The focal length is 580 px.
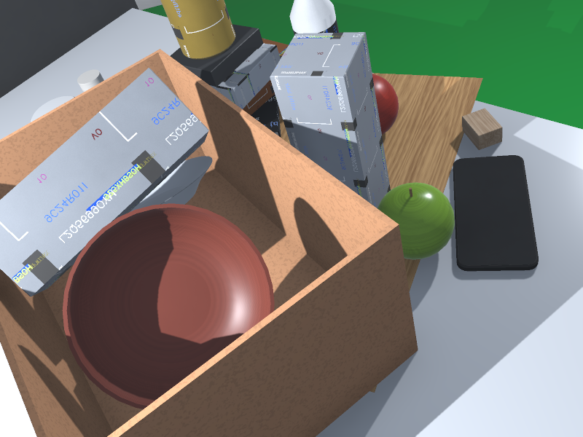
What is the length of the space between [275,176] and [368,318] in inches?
6.92

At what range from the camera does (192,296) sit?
1.580 feet

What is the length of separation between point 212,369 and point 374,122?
30.6cm

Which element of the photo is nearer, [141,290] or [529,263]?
[141,290]

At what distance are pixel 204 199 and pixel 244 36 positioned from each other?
0.747 ft

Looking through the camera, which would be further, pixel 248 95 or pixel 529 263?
pixel 248 95

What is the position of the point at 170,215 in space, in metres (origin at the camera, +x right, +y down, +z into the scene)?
(-0.095, -0.003, 0.458)

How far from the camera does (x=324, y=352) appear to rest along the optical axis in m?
0.42

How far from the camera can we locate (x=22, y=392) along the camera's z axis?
1.230 feet

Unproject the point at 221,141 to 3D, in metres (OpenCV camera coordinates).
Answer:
(-0.076, -0.084, 0.635)

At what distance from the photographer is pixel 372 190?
0.58 meters

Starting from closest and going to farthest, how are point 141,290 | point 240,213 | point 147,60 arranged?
point 141,290 < point 147,60 < point 240,213

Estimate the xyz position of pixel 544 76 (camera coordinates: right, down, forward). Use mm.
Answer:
(828, -466, 1910)

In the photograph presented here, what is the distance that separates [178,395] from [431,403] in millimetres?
230

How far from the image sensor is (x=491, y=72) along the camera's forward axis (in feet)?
6.52

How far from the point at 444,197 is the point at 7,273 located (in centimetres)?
38.4

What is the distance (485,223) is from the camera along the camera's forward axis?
22.91 inches

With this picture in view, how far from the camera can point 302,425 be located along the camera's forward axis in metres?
0.46

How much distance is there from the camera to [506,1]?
225.6 centimetres

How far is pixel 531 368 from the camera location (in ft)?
1.58

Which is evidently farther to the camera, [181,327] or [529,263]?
[529,263]

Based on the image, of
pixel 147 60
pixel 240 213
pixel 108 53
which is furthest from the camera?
pixel 108 53

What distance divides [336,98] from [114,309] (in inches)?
9.85
